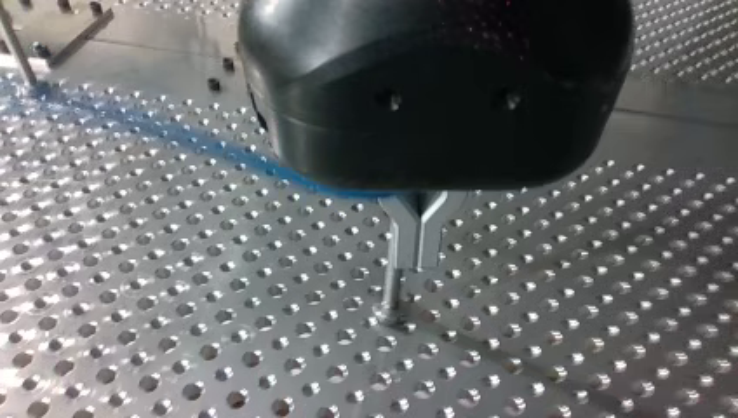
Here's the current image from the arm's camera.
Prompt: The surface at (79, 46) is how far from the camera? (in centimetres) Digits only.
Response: 43.3

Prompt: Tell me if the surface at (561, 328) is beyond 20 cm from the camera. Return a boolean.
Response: true

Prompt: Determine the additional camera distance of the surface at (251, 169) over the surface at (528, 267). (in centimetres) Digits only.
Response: 4.5

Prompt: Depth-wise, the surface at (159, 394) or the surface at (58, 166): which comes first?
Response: surface at (159, 394)

